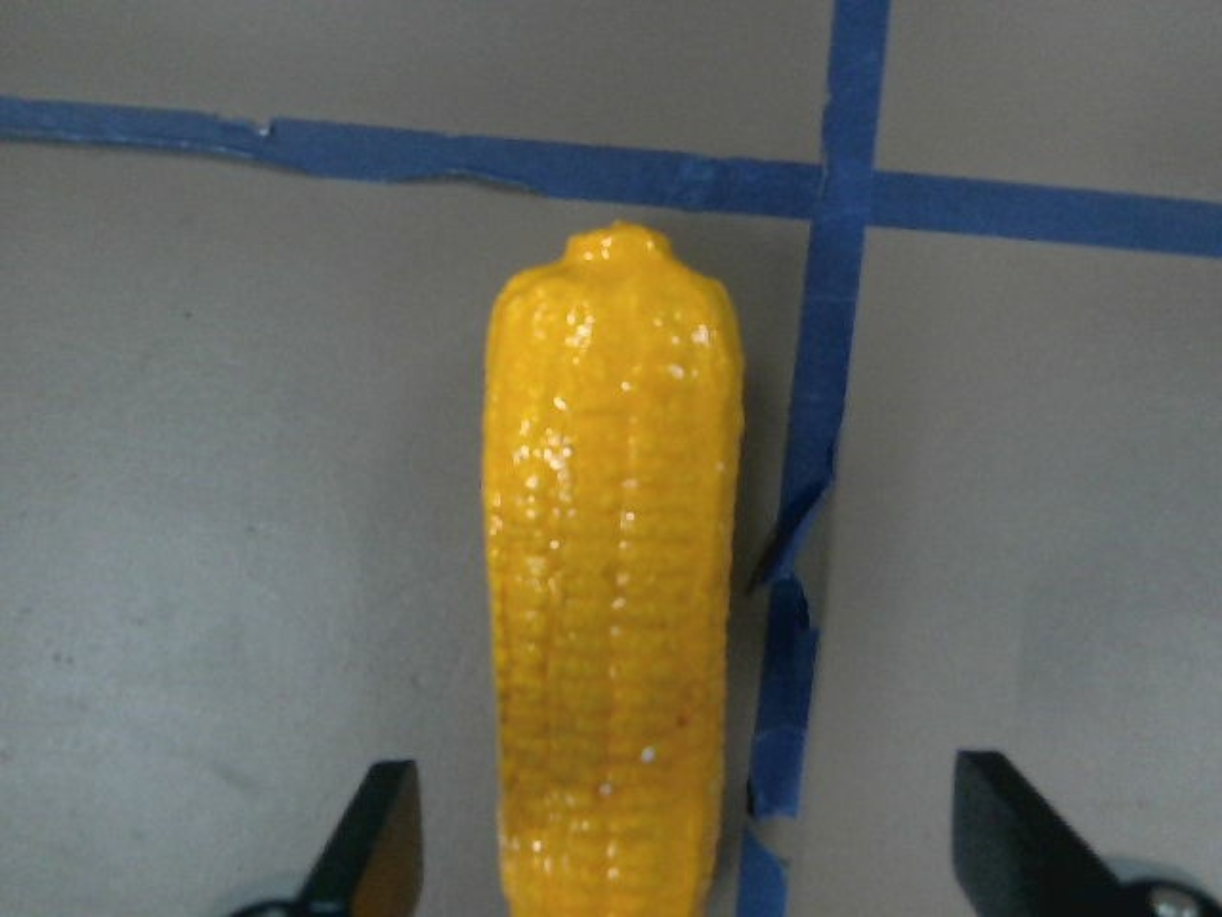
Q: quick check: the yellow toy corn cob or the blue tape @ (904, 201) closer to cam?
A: the yellow toy corn cob
